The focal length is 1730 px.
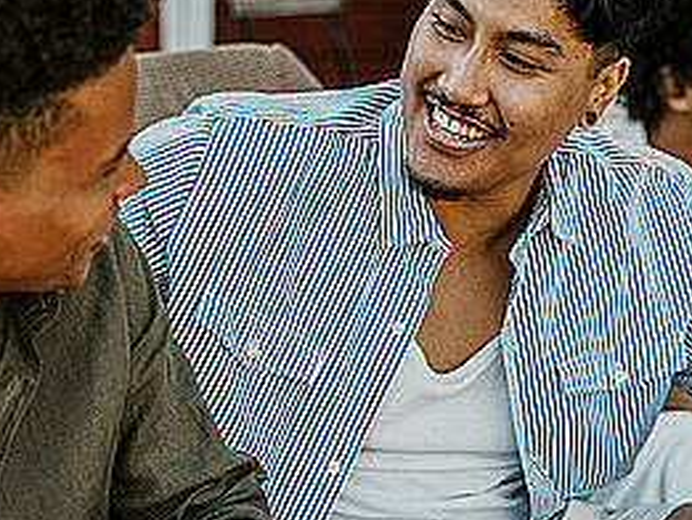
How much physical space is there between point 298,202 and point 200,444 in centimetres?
56

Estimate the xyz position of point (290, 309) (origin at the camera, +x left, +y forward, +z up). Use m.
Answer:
(0.07, 2.14, -0.06)

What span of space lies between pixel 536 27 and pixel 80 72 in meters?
0.92

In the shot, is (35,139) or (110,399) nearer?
(35,139)

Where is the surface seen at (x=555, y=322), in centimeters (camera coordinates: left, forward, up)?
(-26, 217, -8)

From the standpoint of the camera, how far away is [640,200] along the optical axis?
7.42ft

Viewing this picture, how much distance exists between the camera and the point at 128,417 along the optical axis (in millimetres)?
1650

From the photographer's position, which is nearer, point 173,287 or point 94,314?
point 94,314

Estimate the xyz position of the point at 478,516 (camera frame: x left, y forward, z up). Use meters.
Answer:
(-0.17, 2.15, -0.32)

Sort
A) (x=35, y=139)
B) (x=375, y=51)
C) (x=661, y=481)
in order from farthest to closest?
(x=375, y=51) → (x=661, y=481) → (x=35, y=139)

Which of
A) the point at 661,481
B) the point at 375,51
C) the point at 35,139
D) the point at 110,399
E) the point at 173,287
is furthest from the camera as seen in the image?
the point at 375,51

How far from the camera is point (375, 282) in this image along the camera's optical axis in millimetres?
2162

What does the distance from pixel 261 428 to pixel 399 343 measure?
200 millimetres

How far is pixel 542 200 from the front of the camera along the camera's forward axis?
87.7 inches

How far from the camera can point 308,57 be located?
21.5 feet

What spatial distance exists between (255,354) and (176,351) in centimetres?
39

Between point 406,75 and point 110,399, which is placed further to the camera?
point 406,75

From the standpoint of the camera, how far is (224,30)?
640 cm

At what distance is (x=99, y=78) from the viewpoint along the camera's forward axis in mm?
1360

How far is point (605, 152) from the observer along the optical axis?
231 centimetres

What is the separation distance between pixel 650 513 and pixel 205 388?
0.56 meters

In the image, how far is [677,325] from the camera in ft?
7.28

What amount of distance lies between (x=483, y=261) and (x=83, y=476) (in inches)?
31.8
